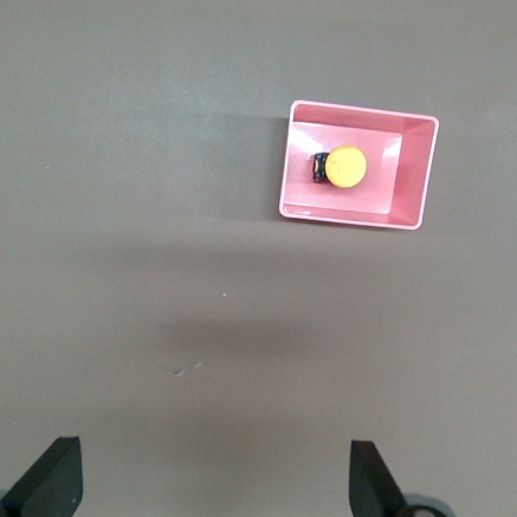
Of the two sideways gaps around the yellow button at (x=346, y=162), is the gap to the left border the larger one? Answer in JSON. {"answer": "yes"}
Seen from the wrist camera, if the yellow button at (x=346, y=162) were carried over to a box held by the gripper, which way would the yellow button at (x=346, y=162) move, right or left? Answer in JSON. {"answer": "left"}
